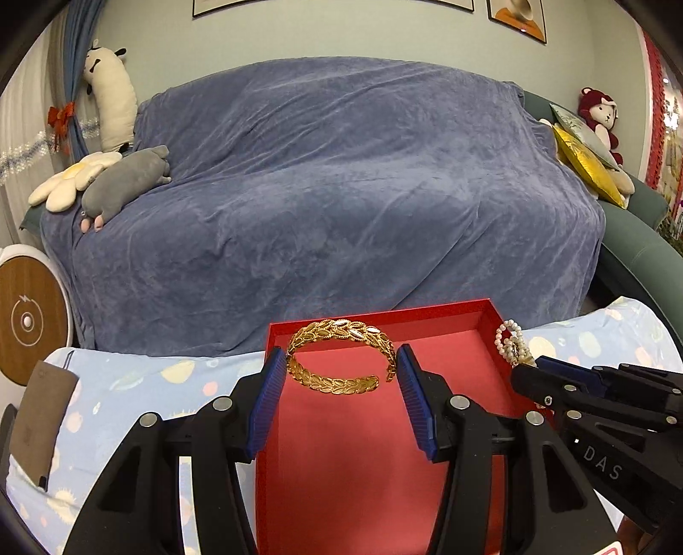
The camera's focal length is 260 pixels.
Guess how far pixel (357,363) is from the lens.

The camera is 269 millimetres from pixel (357,363).

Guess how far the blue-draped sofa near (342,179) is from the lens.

The camera is 700 millimetres from the blue-draped sofa near (342,179).

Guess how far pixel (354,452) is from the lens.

The camera is 198 millimetres from pixel (354,452).

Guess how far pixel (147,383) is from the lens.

The camera is 236 millimetres from pixel (147,383).

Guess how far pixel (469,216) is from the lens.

The camera is 643 millimetres from pixel (469,216).

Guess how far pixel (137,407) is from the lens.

The camera is 210 millimetres from pixel (137,407).

